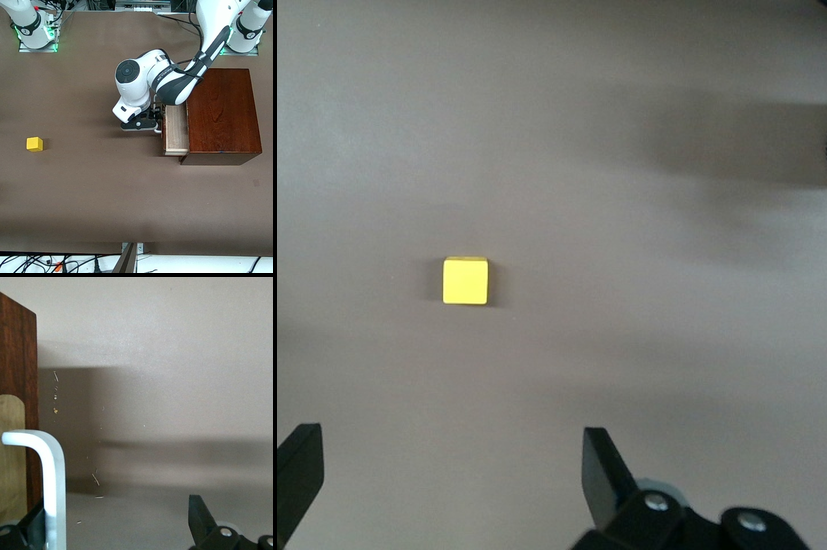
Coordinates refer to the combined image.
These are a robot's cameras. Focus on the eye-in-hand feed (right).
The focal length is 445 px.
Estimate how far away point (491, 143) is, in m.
0.521
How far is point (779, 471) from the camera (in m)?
0.566
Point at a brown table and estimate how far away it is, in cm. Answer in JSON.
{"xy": [657, 287], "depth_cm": 53.9}
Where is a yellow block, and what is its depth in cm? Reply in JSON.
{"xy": [464, 280], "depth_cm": 49.6}
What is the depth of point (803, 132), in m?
0.508
